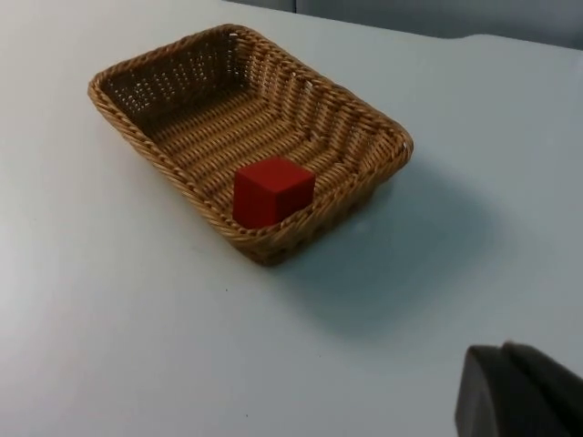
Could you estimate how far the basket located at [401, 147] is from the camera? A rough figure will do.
49 cm

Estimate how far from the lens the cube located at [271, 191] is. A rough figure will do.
44 cm

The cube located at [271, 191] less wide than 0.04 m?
no

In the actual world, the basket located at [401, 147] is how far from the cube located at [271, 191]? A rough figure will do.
13 cm

